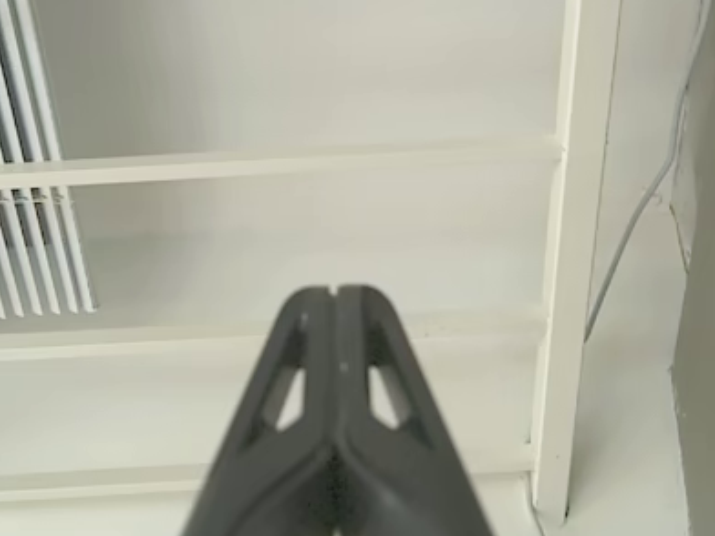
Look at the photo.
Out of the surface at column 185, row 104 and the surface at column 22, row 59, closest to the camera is the surface at column 22, row 59.
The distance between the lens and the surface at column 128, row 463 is 41.4 inches.
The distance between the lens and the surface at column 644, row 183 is 43.5 inches.
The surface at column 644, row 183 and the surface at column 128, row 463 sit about 27.9 inches from each other.
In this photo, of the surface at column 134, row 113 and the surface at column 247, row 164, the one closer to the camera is the surface at column 247, row 164.
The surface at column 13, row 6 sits 30.8 inches from the camera.
